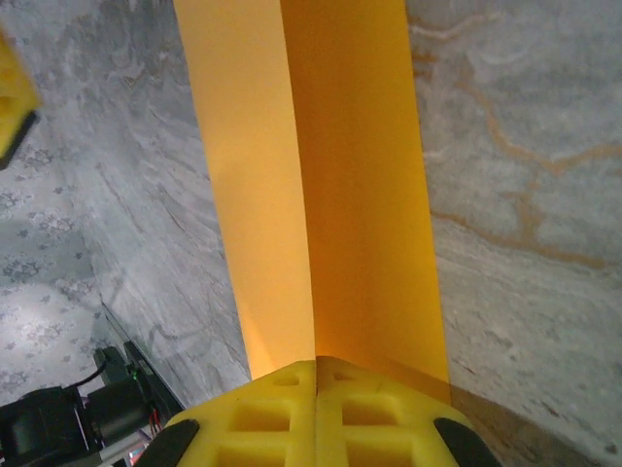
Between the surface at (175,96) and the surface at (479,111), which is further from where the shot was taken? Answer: The surface at (175,96).
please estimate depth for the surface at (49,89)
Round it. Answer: 48 cm.
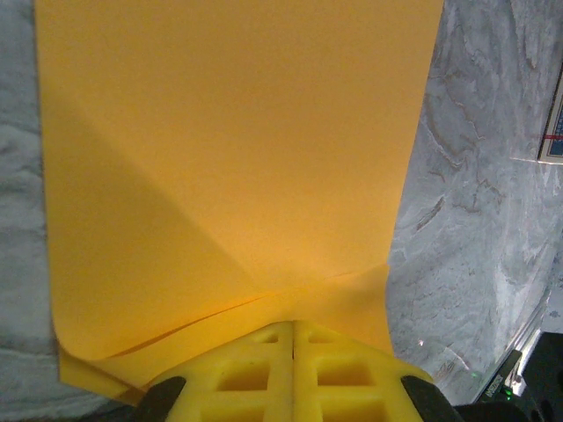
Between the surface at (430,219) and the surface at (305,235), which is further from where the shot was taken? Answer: The surface at (430,219).
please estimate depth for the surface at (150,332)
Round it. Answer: 6 cm.
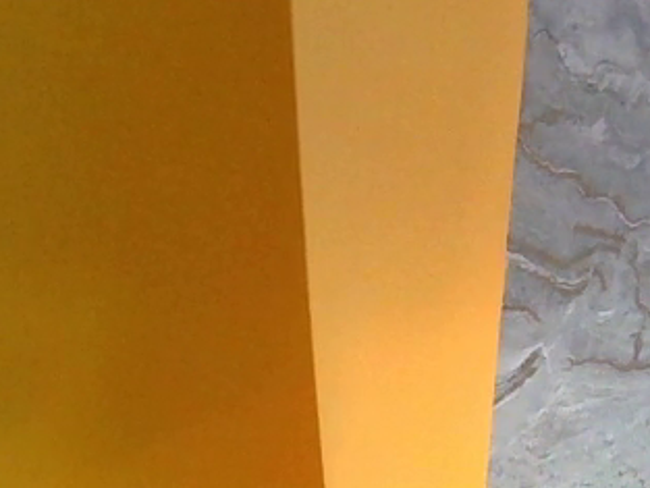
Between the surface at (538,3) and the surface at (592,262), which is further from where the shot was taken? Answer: The surface at (592,262).
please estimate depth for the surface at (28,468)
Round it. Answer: 10 cm.
